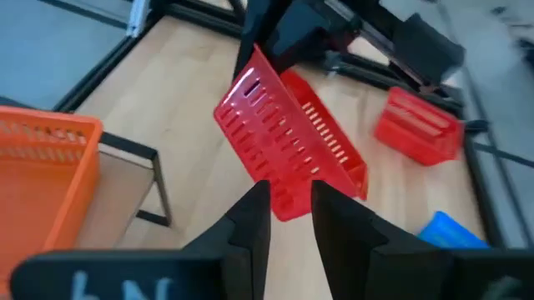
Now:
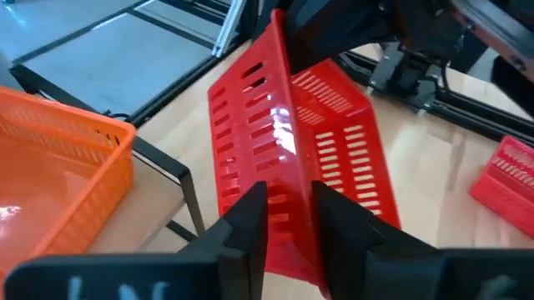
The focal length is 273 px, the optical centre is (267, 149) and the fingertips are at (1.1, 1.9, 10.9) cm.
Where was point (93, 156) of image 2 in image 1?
[59, 155]
